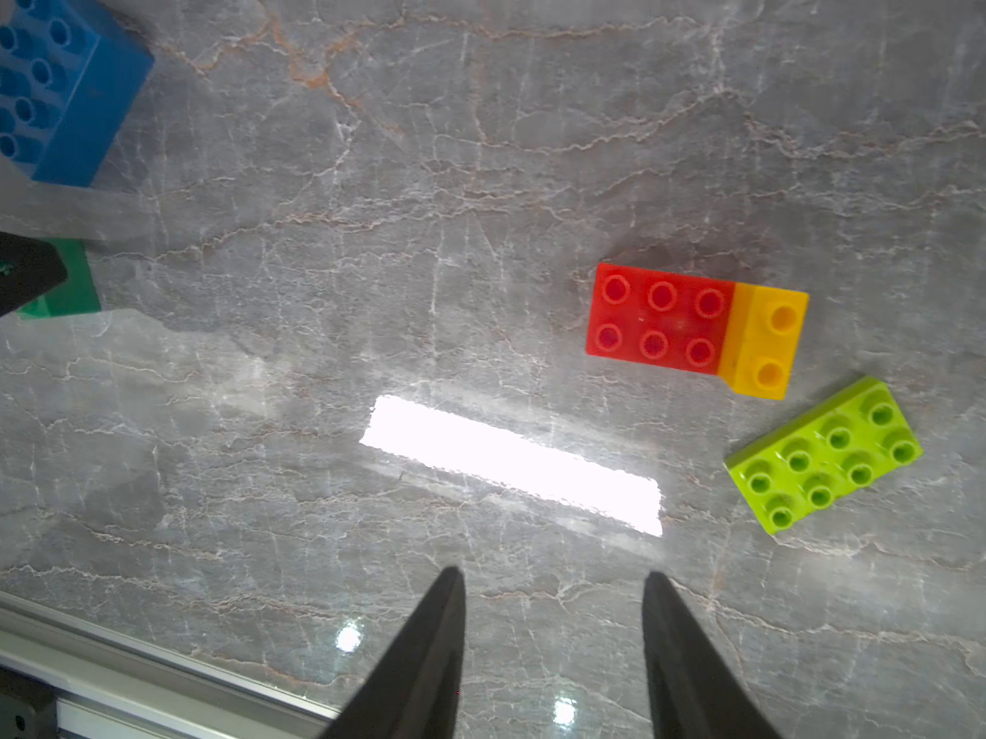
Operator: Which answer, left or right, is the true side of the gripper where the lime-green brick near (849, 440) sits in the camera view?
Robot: right
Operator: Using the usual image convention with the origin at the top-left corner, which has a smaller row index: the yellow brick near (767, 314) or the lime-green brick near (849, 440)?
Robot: the yellow brick
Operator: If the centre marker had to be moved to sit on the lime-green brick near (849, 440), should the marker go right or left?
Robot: right
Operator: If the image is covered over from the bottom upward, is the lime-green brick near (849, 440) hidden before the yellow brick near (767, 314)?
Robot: yes
